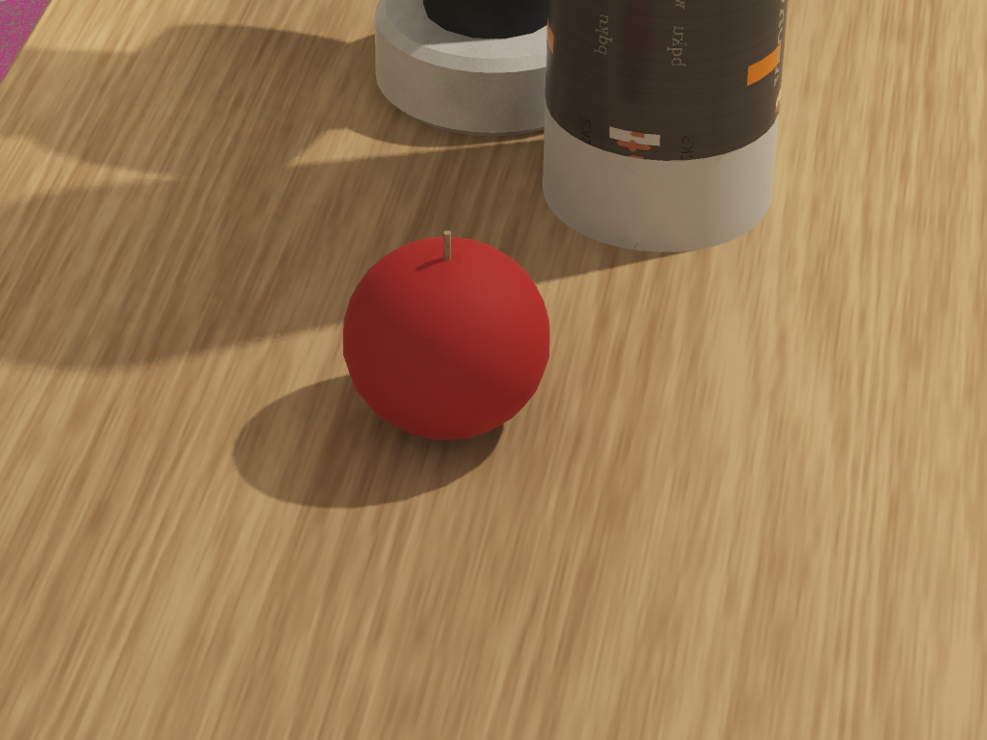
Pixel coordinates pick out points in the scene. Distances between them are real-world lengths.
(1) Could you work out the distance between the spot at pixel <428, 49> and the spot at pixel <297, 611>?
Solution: Close to 300 mm.
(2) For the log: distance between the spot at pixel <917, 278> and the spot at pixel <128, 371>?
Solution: It comes to 291 mm.
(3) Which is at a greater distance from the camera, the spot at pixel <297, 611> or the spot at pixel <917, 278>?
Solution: Probably the spot at pixel <917, 278>.
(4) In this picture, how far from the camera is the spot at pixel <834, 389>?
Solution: I'd estimate 1040 mm.
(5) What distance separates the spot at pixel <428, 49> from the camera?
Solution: Maybe 1159 mm.
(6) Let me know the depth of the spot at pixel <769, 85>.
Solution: Depth: 1090 mm.
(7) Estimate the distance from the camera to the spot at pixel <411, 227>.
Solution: Somewhere near 1119 mm.
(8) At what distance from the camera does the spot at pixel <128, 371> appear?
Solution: Roughly 1042 mm from the viewpoint.
